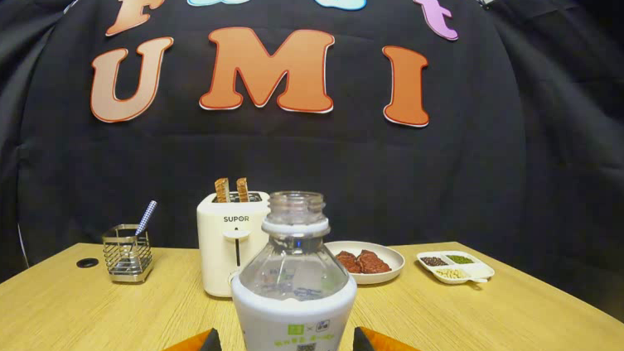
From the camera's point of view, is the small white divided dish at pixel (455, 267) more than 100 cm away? No
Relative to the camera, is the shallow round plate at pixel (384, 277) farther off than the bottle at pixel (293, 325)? Yes
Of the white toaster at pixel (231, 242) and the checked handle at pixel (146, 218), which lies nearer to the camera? white toaster
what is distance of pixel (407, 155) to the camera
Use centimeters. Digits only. 73.5
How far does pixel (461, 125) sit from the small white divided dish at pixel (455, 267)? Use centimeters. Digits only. 56.7
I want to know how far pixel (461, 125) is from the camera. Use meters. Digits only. 0.789
